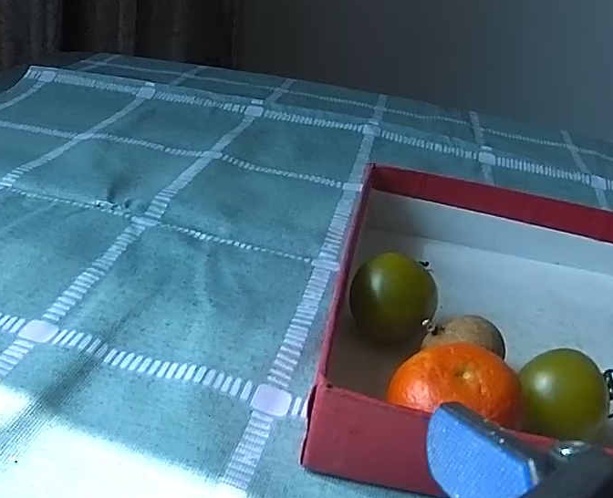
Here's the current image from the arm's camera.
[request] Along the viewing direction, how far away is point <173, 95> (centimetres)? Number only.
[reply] 52.7
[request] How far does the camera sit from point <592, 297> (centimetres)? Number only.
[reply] 32.1
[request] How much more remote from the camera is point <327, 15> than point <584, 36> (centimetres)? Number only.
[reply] 16.9
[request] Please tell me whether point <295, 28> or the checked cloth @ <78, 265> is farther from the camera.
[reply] point <295, 28>
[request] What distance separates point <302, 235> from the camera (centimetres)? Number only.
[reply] 34.2
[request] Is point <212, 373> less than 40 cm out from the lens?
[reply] yes
